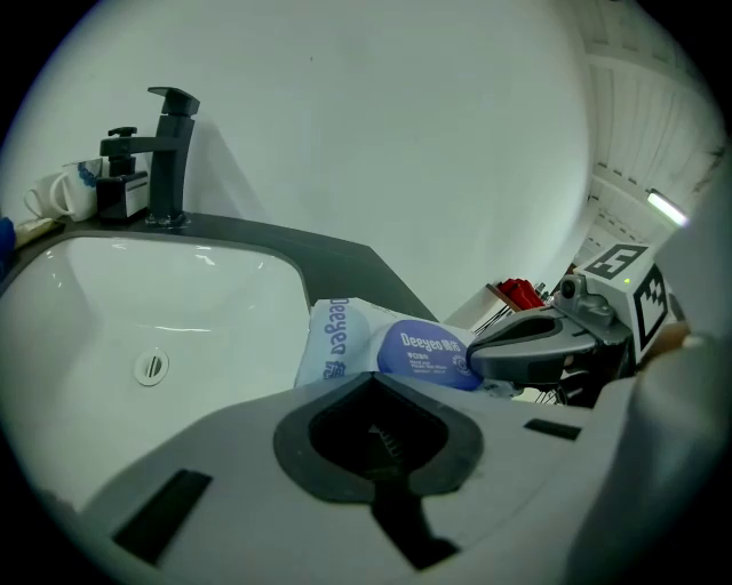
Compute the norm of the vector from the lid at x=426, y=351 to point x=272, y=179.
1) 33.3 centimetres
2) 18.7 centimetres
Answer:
1) 33.3 centimetres
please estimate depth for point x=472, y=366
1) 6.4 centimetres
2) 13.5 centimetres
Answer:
2) 13.5 centimetres
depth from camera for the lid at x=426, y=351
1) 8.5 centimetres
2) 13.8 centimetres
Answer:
2) 13.8 centimetres
